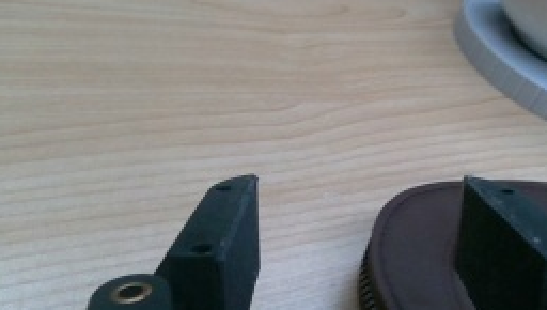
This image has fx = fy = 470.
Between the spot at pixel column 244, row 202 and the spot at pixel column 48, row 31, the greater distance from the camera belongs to the spot at pixel column 48, row 31.
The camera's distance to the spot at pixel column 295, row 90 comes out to 9.1 inches.
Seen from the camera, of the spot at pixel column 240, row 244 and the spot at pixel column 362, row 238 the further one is the spot at pixel column 362, row 238.
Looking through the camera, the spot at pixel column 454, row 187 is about 6.4 inches away.
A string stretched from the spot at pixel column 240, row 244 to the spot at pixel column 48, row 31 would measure 7.7 inches.
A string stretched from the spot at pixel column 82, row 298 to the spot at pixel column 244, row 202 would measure 3.2 inches.
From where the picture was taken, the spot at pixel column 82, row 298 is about 5.6 inches away.
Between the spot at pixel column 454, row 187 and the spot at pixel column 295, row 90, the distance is 3.8 inches.
